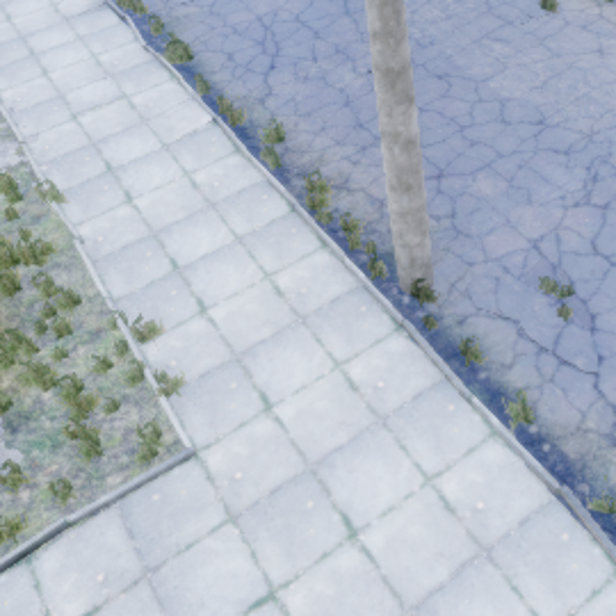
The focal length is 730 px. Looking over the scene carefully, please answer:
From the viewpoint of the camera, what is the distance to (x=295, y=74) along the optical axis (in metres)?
14.3

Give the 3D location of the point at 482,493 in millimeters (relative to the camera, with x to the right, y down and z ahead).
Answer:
(2009, 2060, 8205)

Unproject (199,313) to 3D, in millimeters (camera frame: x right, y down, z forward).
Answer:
(-1430, 29, 10729)

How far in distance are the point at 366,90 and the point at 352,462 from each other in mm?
7628

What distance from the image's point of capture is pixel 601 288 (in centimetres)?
961

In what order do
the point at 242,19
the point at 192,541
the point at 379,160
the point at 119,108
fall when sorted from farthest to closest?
the point at 242,19 > the point at 119,108 > the point at 379,160 > the point at 192,541

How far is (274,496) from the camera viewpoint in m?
8.74

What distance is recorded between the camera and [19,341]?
10852mm

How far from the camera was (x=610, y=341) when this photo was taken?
29.7 feet

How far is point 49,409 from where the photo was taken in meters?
10.2

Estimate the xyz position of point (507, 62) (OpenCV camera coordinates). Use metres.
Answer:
(3.91, -4.78, 13.37)

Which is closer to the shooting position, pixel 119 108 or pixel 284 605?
pixel 284 605

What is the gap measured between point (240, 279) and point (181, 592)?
4356 mm

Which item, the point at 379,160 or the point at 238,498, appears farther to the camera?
the point at 379,160

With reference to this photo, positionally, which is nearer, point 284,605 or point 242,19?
point 284,605

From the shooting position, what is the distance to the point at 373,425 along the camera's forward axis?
29.6ft

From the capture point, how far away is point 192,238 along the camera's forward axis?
1176 cm

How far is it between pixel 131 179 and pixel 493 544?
8.58 m

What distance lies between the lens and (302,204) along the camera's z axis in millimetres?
11812

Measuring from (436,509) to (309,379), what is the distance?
2.41m

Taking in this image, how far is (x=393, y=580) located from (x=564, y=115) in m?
8.34

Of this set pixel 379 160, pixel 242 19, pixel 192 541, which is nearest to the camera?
pixel 192 541

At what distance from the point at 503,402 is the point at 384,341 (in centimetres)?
188
